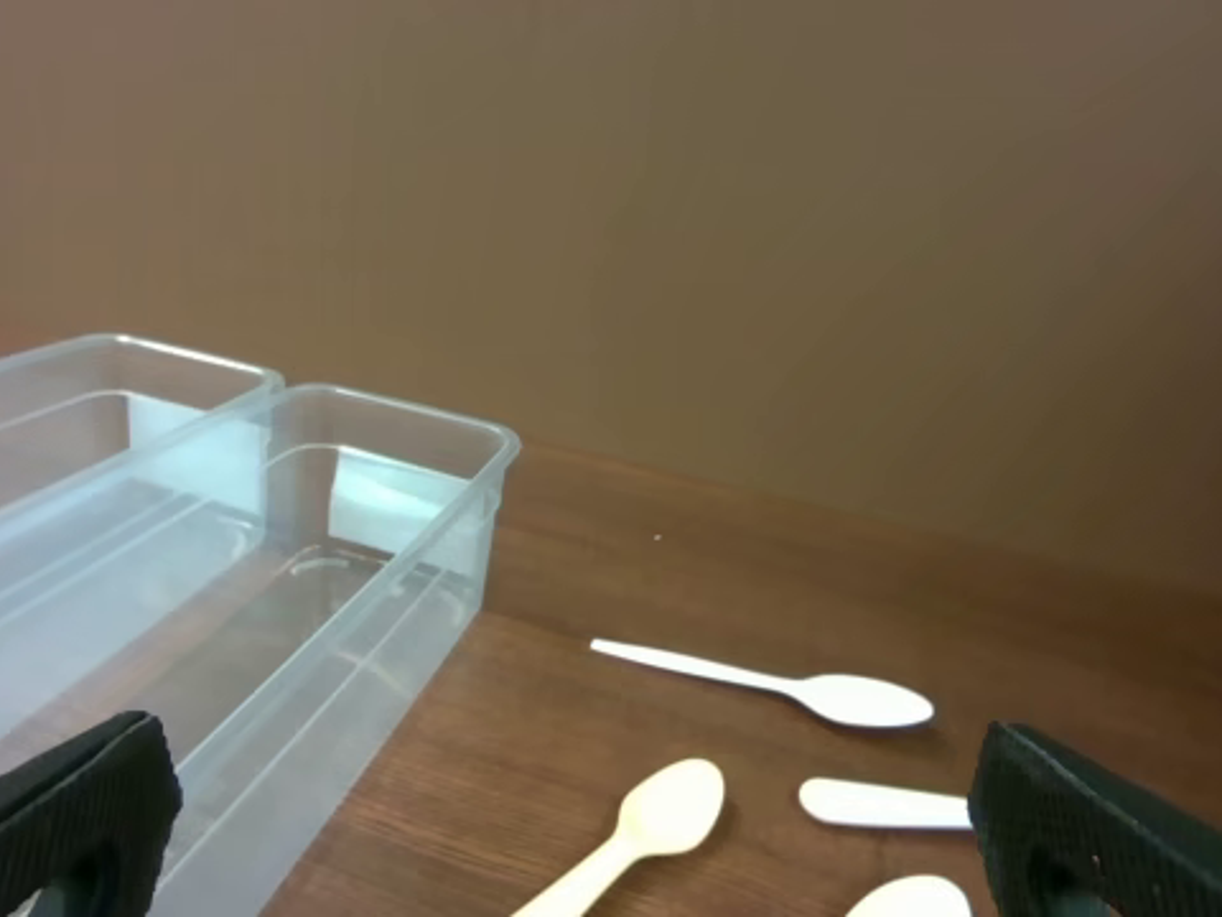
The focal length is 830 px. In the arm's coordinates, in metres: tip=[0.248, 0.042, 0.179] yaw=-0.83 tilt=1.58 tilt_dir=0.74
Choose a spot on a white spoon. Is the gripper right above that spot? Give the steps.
White spoon: pixel (770, 676)
Going straight down, the gripper lands: below the picture
Error right in the picture ≈ 0.128 m
Error up in the picture ≈ 0.270 m
Picture right, in the arm's axes = (cos(yaw), sin(yaw)) = (cos(-0.83), sin(-0.83)) = (0.675, -0.738)
Picture up, in the arm's axes = (-sin(yaw), cos(yaw)) = (0.738, 0.675)
Move = error right × picture right + error up × picture up = 0.128 × (0.675, -0.738) + 0.270 × (0.738, 0.675) = (0.286, 0.088) m
New position = tip + move = (0.248, 0.042) + (0.286, 0.088) = (0.534, 0.130) m
Length of the move = √(0.286² + 0.088²) = 0.299 m
Lined up (within 0.02 m)? 0.299 ≥ 0.02, so no
